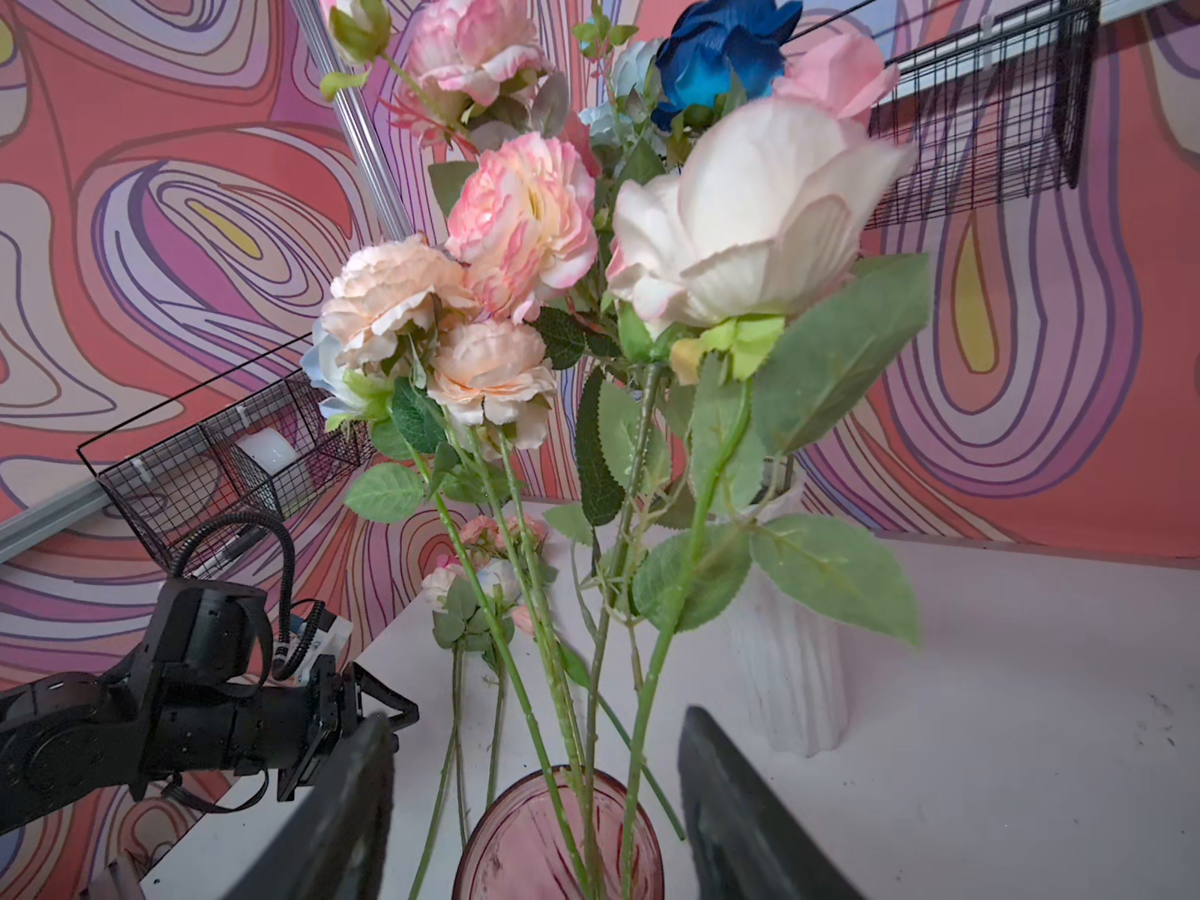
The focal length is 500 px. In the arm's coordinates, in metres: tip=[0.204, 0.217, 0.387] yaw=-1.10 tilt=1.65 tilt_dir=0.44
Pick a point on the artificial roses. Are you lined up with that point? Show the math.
Artificial roses: at (521, 218)
Going straight down, the gripper lands: below the picture
Gap right in the picture ≈ 0.029 m
Gap up in the picture ≈ 0.163 m
Picture right, in the arm's axes = (cos(yaw), sin(yaw)) = (cos(-1.10), sin(-1.10)) = (0.454, -0.891)
Picture up, in the arm's axes = (-sin(yaw), cos(yaw)) = (0.891, 0.454)
Move = gap right * picture right + gap up * picture up = 0.029 * (0.454, -0.891) + 0.163 * (0.891, 0.454) = (0.158, 0.048) m
Target = tip + move = (0.204, 0.217) + (0.158, 0.048) = (0.362, 0.265) m
Length of the move = sqrt(0.158^2 + 0.048^2) = 0.165 m
Lined up (within 0.02 m)? 0.165 >= 0.02, so no
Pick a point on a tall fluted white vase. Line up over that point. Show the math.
Tall fluted white vase: at (791, 685)
Going straight down, the gripper lands: below the picture
Gap right in the picture ≈ 0.124 m
Gap up in the picture ≈ 0.233 m
Picture right, in the arm's axes = (cos(yaw), sin(yaw)) = (cos(-1.10), sin(-1.10)) = (0.454, -0.891)
Picture up, in the arm's axes = (-sin(yaw), cos(yaw)) = (0.891, 0.454)
Move = gap right * picture right + gap up * picture up = 0.124 * (0.454, -0.891) + 0.233 * (0.891, 0.454) = (0.264, -0.005) m
Target = tip + move = (0.204, 0.217) + (0.264, -0.005) = (0.468, 0.212) m
Length of the move = sqrt(0.264^2 + (-0.005)^2) = 0.264 m
Lined up before the move (within 0.02 m)? 0.264 >= 0.02, so no
